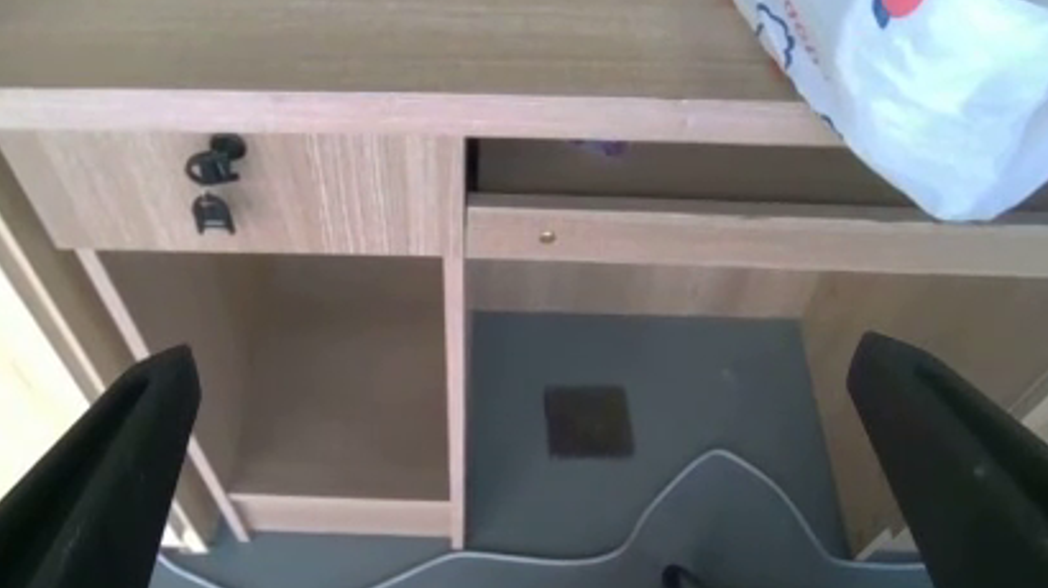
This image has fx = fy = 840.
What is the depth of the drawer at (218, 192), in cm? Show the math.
Real size ~ 29.1 cm
Edge pixels: (23, 188), (462, 198)
Size in pixels = sqrt((462 - 23)**2 + (198 - 188)**2) = 439 px
Depth = focal length * real size / size in pixels = 840 * 29.1 / 439 = 55.7 cm
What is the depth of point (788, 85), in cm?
47.4
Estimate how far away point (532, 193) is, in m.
0.57
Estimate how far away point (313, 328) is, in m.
1.12
